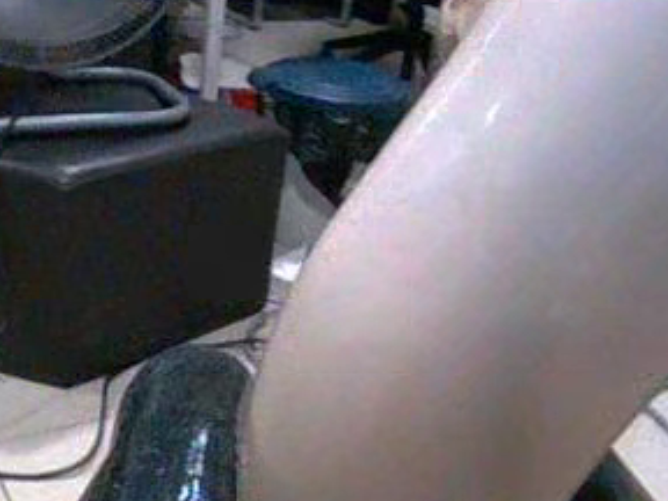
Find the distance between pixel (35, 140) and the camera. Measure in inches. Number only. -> 40.3
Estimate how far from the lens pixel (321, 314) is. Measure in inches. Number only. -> 2.4
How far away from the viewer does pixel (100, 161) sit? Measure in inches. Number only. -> 39.4
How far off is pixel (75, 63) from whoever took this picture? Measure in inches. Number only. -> 41.9
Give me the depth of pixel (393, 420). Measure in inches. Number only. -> 2.2
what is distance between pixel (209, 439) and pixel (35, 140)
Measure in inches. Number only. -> 40.0
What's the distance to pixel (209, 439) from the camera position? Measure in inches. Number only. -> 2.7
